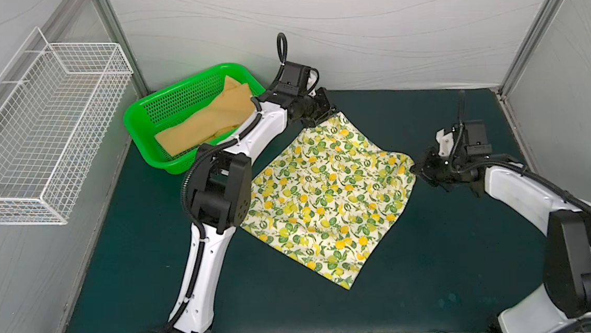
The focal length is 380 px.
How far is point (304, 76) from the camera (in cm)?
86.5
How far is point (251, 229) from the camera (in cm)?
92.7
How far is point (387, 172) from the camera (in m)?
1.008
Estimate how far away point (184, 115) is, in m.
1.154
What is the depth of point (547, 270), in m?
0.513
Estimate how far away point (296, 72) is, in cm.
83.7
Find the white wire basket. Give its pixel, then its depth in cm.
(30, 147), 70.2 cm
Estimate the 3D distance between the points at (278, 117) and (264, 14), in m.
0.436
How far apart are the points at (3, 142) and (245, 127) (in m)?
0.415
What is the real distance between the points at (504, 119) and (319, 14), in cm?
66.4
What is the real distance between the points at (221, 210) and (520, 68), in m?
1.025
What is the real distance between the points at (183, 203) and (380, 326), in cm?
50.8
